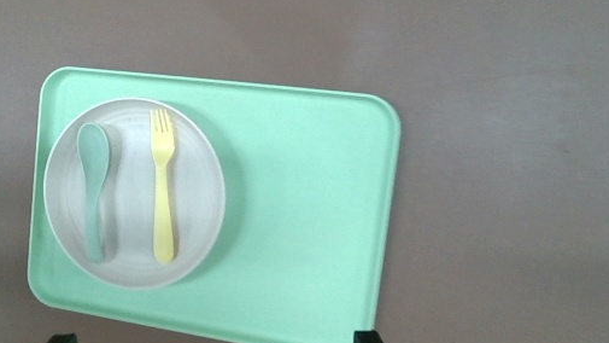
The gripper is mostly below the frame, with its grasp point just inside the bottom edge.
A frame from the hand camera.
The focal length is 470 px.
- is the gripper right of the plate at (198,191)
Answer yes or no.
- Yes.
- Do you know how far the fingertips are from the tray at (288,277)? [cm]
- 32.1 centimeters.
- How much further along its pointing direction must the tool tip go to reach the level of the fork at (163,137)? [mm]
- 329 millimeters.
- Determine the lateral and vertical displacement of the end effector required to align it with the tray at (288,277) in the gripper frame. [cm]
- 5.5 centimeters right, then 8.5 centimeters down.
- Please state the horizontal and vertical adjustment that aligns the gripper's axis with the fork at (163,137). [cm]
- 7.3 centimeters left, then 5.6 centimeters up.
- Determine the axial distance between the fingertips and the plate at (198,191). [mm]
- 325 millimeters.
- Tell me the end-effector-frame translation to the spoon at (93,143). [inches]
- 5.8 inches left, then 2.0 inches up, then 13.1 inches forward.
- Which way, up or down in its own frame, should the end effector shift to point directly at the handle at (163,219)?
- Down.
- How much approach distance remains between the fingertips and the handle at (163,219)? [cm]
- 32.6 centimeters.
